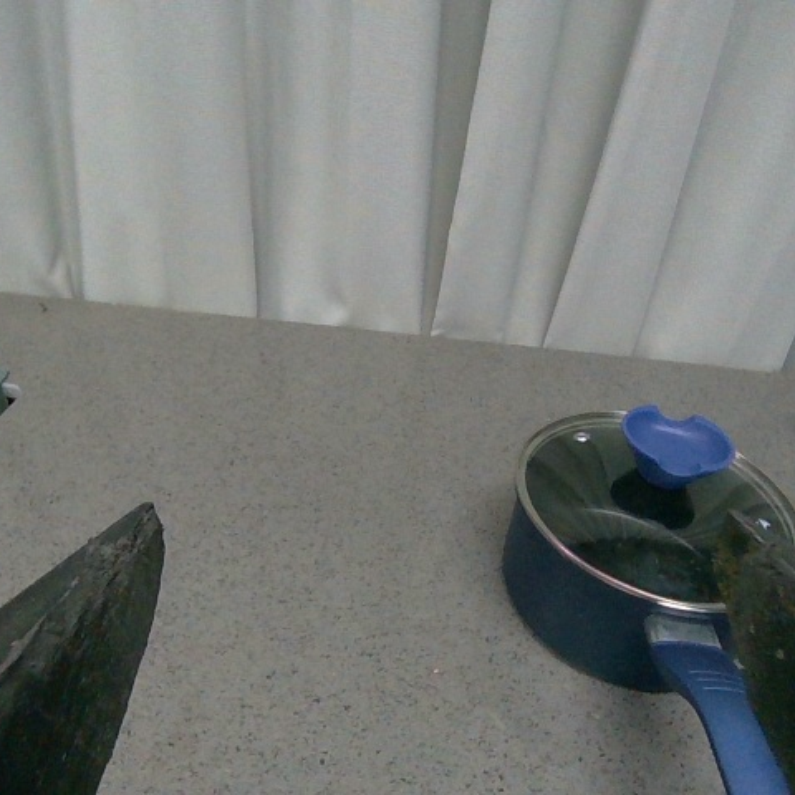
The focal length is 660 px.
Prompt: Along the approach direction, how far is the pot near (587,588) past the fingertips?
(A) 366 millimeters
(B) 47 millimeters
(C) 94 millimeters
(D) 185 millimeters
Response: (D)

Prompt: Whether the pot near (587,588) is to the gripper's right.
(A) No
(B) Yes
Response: (B)

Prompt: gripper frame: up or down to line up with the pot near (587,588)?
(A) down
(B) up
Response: (A)

